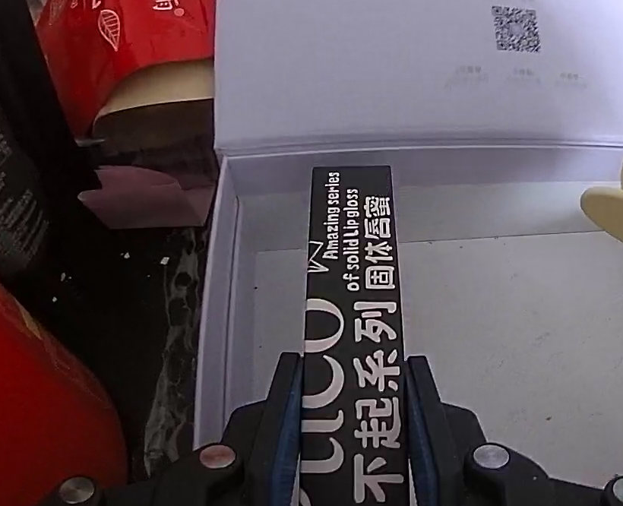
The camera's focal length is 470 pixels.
Q: Compute the norm of the vector from the surface at x=156, y=235 to the surface at x=425, y=115. I need it in mm.
A: 135 millimetres
Q: does the surface at x=425, y=115 sit further than 94 millimetres away from the lens
A: yep
Q: Say the depth of the surface at x=305, y=80. I need it in mm.
A: 154 millimetres
Q: What distance separates the surface at x=101, y=290 from the camera? I need it in mm.
A: 199 millimetres
Q: Length of the straight line joining the surface at x=393, y=81 and the surface at x=101, y=290? I need it in mm.
A: 154 millimetres
Q: Please determine how far apart the surface at x=27, y=422 and the surface at x=305, y=80 are. I need it in mm.
A: 136 millimetres
Q: Looking at this photo, what's the depth of the surface at x=102, y=121? I need it in mm.
A: 171 millimetres
Q: how about the surface at x=393, y=81, is it farther than 90 millimetres from the camera
A: yep
